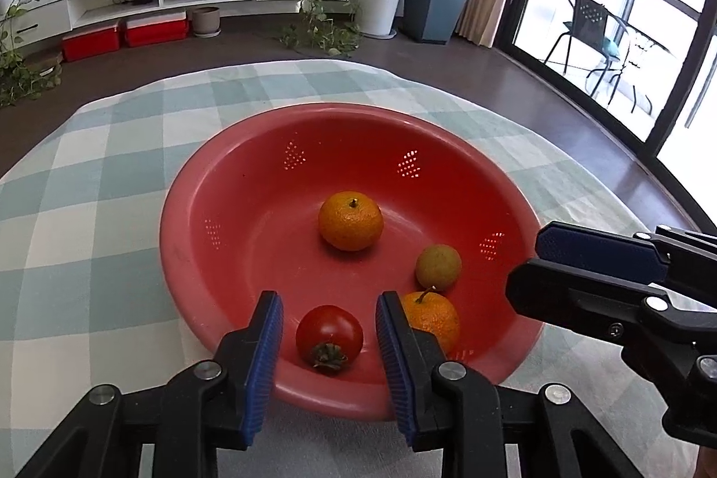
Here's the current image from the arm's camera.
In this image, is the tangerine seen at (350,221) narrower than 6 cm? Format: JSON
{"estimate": true}
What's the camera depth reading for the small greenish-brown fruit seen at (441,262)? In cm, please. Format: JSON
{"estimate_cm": 19.2}
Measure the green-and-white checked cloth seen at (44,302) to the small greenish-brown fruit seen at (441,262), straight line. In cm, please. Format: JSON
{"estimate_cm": 23.4}
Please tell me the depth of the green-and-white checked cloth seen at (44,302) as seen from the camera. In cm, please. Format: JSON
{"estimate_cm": 15.7}
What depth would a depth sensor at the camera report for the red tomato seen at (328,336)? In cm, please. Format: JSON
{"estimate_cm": 14.2}
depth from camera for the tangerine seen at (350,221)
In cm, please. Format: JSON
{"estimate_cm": 20.1}
